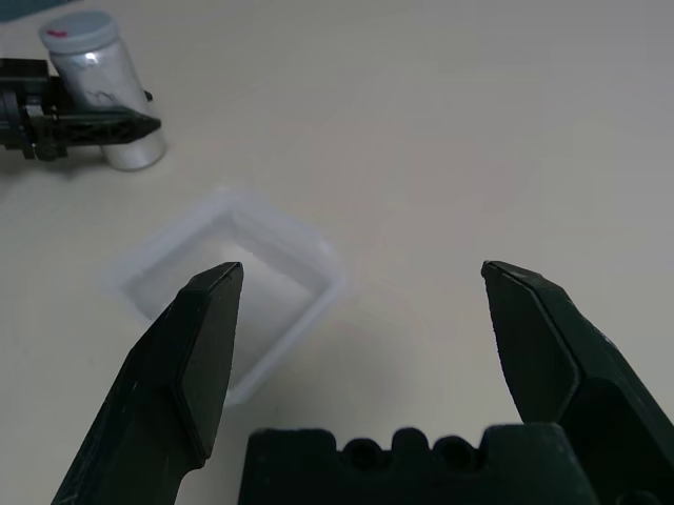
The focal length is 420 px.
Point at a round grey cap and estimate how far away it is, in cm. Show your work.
Pixel: (78, 32)
Edge pixels: (44, 43), (114, 22)
Size in pixels = √((114 − 44)² + (43 − 22)²) = 73 px
Real size ≈ 5.1 cm
Depth = focal length × real size / size in pixels = 420 × 5.1 / 73 = 29.3 cm
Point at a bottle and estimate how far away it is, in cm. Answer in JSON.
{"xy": [90, 57], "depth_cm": 30.1}
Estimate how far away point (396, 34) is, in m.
0.56
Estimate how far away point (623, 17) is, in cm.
56.5
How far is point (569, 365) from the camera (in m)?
0.08
